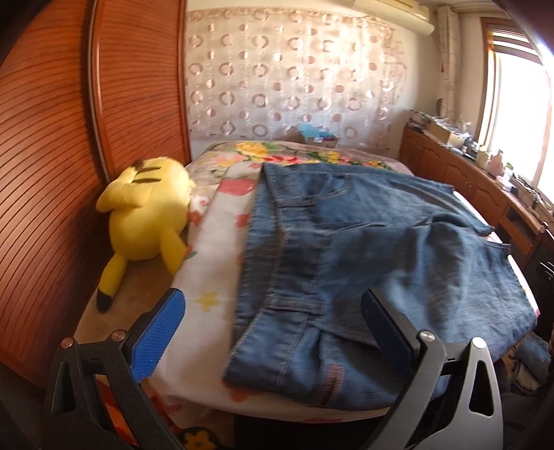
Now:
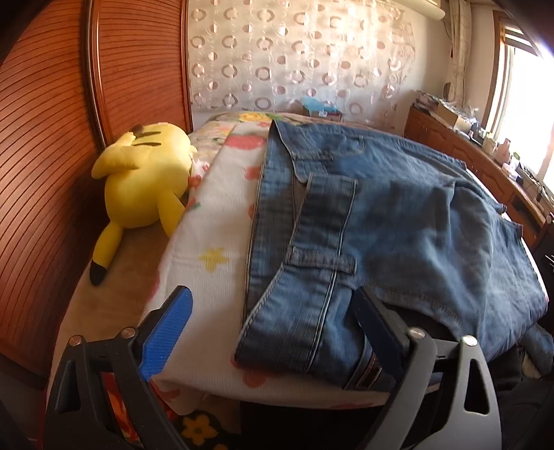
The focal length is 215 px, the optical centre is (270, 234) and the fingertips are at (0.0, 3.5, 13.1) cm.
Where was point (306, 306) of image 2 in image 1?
[277, 341]
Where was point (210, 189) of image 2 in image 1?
[205, 237]
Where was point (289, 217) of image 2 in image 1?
[271, 265]
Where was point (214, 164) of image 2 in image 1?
[208, 211]
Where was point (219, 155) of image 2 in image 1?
[213, 201]
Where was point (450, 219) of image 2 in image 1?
[423, 257]
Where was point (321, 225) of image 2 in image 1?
[296, 274]
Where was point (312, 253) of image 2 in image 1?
[286, 298]
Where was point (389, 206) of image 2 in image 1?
[360, 252]
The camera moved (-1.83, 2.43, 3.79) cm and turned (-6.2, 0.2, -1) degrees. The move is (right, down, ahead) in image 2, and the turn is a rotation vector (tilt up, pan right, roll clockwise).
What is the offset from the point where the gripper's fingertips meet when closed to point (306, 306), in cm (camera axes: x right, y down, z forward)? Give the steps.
Same point in image 1: (277, 341)
Lens distortion: small
With the camera's turn undone = (277, 341) rotated by (6.2, -0.2, 1) degrees = (274, 313)
Disparity in x = 274 - 306 = -32 px
Pixels from centre = 274 - 270 = 4 px
Depth = (focal length * move right - pixels from centre * move ahead) / disparity = (215 * (-1.83) - 4 * 3.79) / (-32) = (-393.45 - 15.16) / (-32) = -408.61 / (-32) = 12.8 cm
Right of the camera ≈ 2.2 cm
Down from the camera ≈ 4.5 cm
Offset = (right, down, depth) - fingertips = (2.2, 4.5, 12.8) - (0.0, 3.5, 13.1) = (2.2, 1.0, -0.3) cm
Between the fingers? maybe
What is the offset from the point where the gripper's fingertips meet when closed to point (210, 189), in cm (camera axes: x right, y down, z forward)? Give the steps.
Same point in image 1: (205, 237)
Lens distortion: too large to triangulate
Depth by eye ≈ 23.3 cm
Right of the camera ≈ -6.9 cm
Down from the camera ≈ -5.1 cm
Offset = (right, down, depth) - fingertips = (-6.9, -5.1, 23.3) - (0.0, 3.5, 13.1) = (-6.9, -8.6, 10.2) cm
Between the fingers? no
